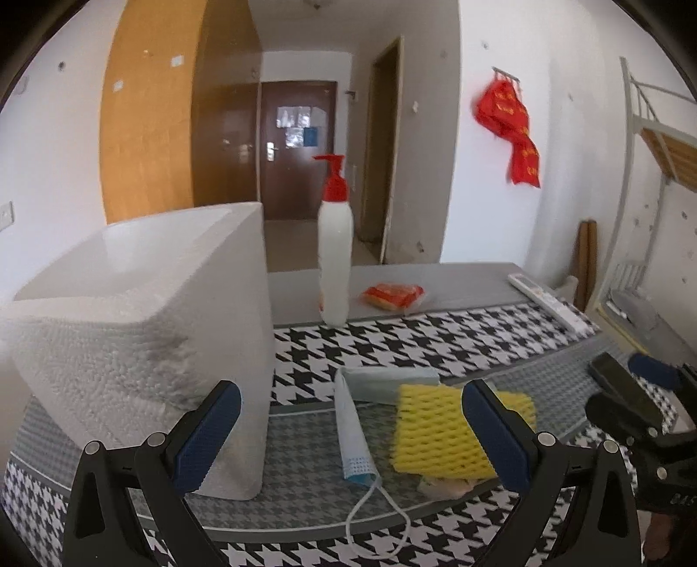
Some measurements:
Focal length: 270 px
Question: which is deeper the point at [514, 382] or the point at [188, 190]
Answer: The point at [188, 190], I'd say.

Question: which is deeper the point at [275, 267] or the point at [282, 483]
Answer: The point at [275, 267], I'd say.

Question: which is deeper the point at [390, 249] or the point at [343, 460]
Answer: The point at [390, 249], I'd say.

